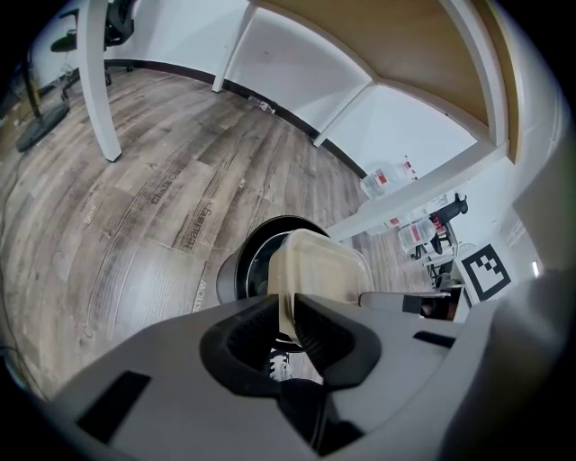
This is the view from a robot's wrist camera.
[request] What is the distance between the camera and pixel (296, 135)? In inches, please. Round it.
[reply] I'd say 41 in.
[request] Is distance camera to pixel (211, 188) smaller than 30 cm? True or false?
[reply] False
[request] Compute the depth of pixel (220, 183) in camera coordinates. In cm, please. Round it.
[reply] About 50 cm.
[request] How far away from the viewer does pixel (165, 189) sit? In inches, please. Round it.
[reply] I'd estimate 14 in.
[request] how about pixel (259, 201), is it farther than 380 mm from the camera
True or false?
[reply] True
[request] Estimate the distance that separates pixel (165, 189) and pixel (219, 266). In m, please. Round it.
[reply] I'd say 0.33 m.
